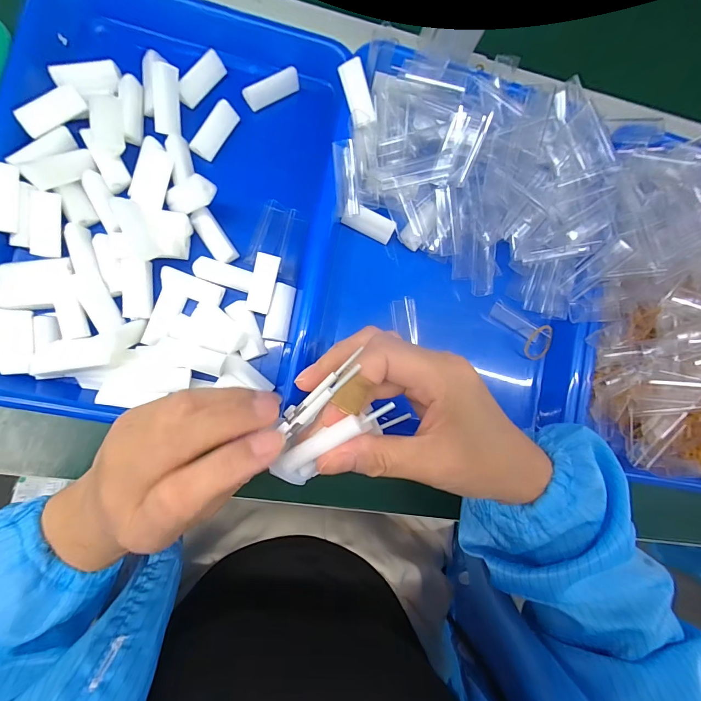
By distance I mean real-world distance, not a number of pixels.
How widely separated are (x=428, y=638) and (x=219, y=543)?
21.9cm

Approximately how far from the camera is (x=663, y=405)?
12.12 inches

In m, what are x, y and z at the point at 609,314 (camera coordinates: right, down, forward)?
(0.236, -0.033, 0.322)

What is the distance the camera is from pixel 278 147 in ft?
1.01

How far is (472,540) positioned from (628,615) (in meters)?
0.09

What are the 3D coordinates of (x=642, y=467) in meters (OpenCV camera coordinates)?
(0.262, 0.105, 0.317)

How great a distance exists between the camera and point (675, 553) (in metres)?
1.15

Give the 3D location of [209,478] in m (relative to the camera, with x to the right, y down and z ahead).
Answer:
(-0.058, 0.053, 0.146)

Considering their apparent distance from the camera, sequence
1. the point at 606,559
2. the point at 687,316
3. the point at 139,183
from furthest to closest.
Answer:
1. the point at 687,316
2. the point at 139,183
3. the point at 606,559

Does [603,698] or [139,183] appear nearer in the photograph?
[603,698]

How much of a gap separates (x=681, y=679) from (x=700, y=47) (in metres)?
1.68

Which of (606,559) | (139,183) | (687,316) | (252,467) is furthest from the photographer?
(687,316)

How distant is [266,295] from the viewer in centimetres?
27.7

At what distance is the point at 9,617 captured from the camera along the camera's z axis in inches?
7.17

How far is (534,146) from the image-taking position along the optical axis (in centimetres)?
27.9

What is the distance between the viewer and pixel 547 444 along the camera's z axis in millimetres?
218

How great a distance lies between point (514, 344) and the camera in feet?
1.08

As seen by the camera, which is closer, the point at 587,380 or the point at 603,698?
the point at 603,698

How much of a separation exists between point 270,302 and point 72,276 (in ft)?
0.48

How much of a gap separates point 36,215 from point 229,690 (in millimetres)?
330

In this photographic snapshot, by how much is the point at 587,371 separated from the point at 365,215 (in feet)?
0.78

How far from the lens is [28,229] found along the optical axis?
255 millimetres

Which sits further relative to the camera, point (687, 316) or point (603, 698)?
point (687, 316)
